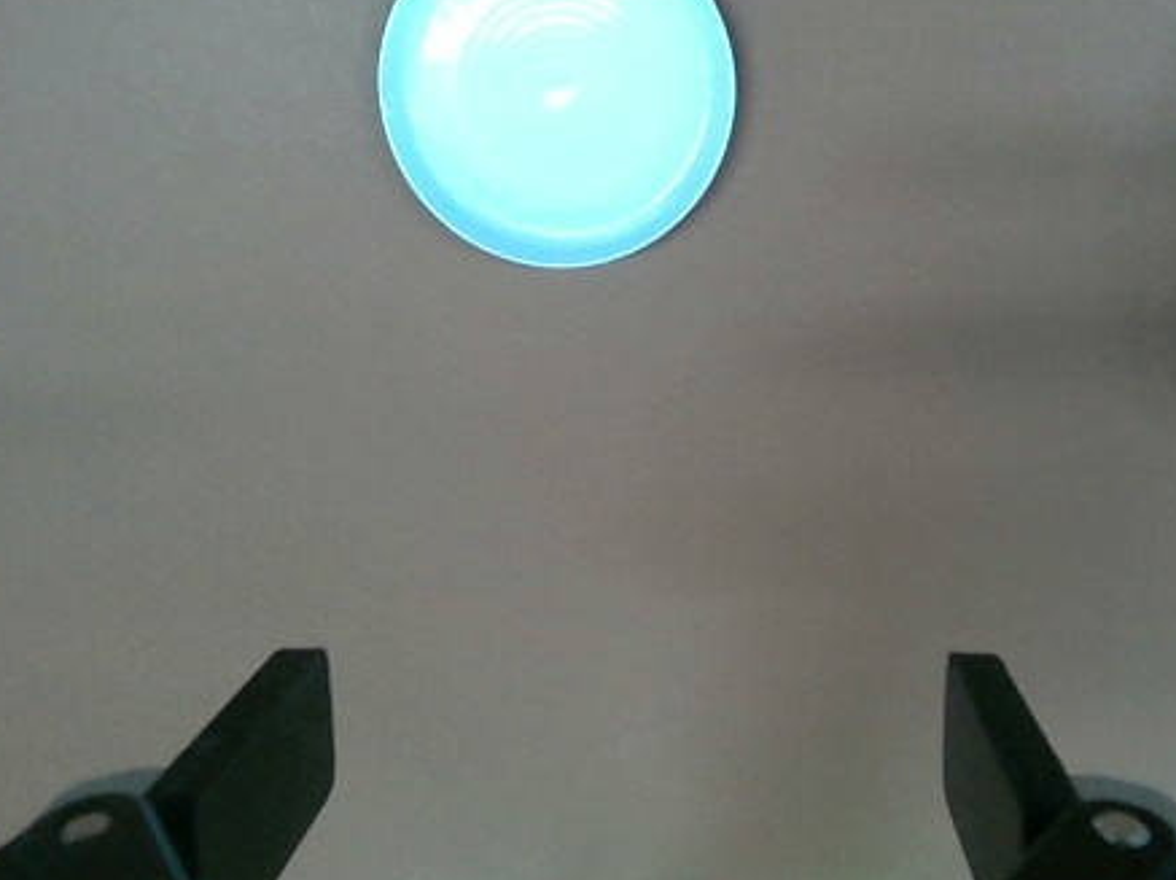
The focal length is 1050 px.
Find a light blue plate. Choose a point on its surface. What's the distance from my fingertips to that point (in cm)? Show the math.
Where the fingertips would meet: pixel (637, 712), depth ≈ 16.4 cm
Light blue plate: pixel (553, 63), depth ≈ 54.5 cm
Ahead = object depth - fingertip depth = 54.5 - 16.4 = 38.1 cm
Right of the fingertips ≈ -6.8 cm
Down from the fingertips ≈ -19.6 cm
Straight-line distance = √(ahead² + right² + down²) = √(38.1² + (-6.8)² + (-19.6)²) = 43.4 cm
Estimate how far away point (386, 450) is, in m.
0.606
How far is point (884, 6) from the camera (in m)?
0.539
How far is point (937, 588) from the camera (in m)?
0.614
